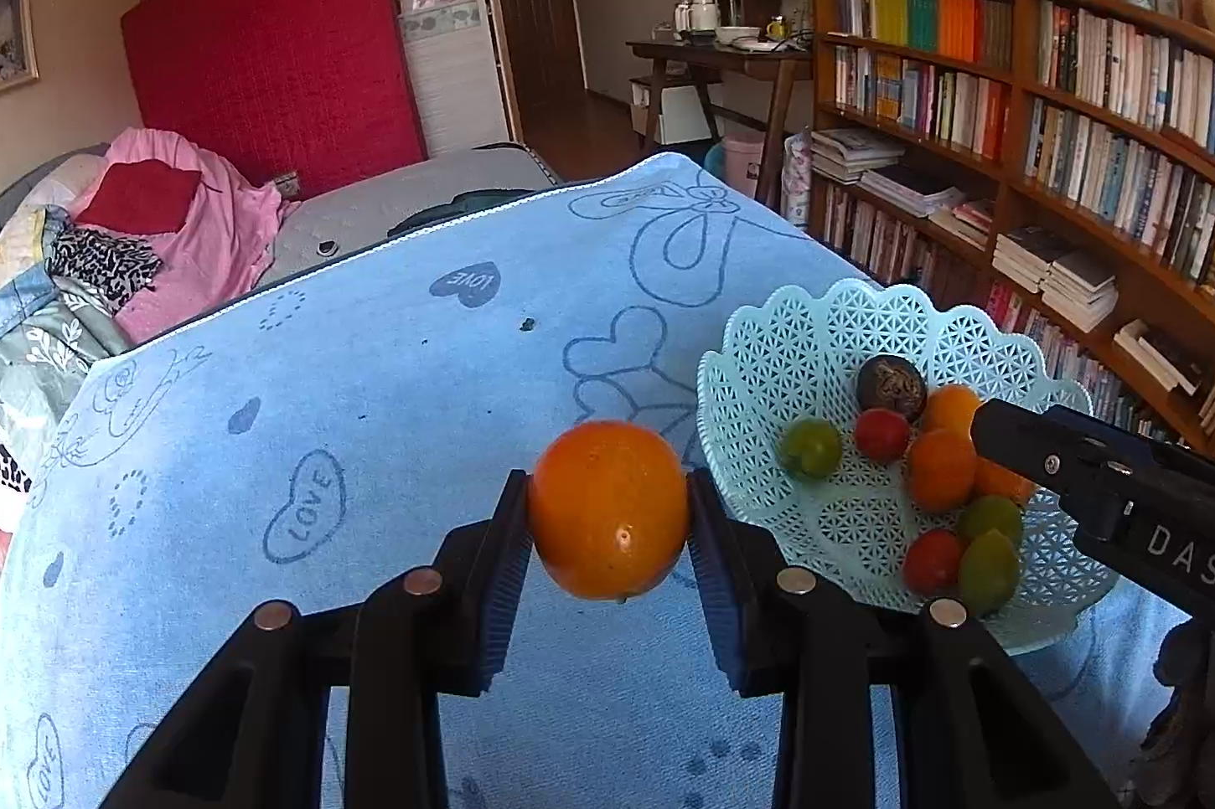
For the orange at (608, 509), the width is 0.034 m.
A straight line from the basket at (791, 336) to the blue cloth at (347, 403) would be 0.285 m long.
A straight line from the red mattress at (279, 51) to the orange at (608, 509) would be 3.216 m long.
